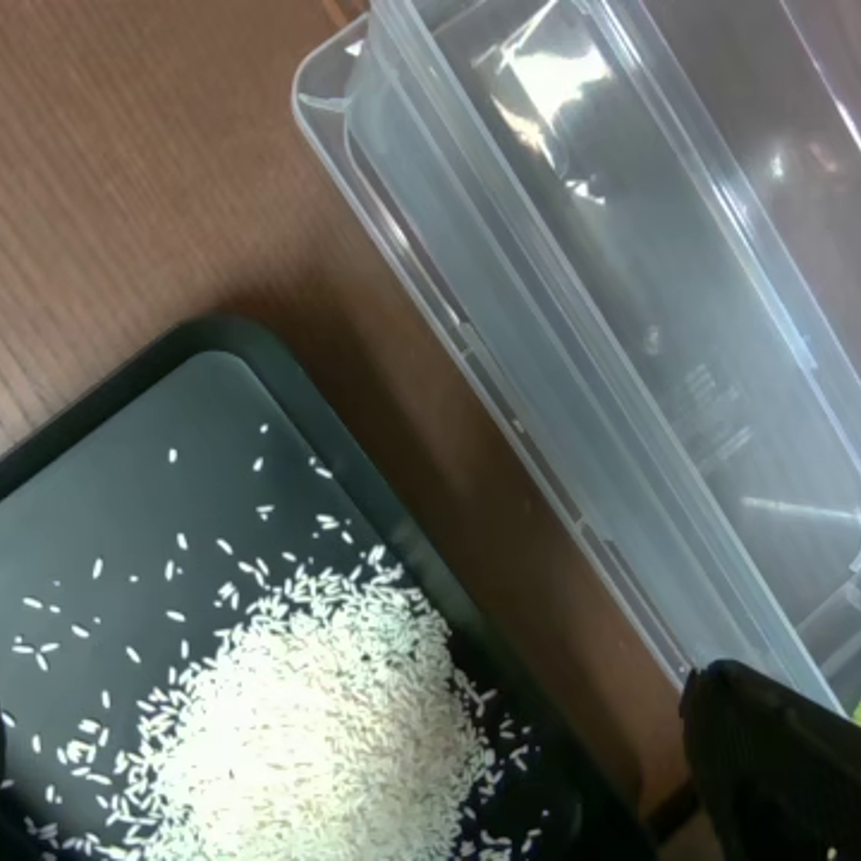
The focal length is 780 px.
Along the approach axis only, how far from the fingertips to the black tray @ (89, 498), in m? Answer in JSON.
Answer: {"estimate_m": 0.168}
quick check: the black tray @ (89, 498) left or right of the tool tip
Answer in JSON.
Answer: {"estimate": "left"}
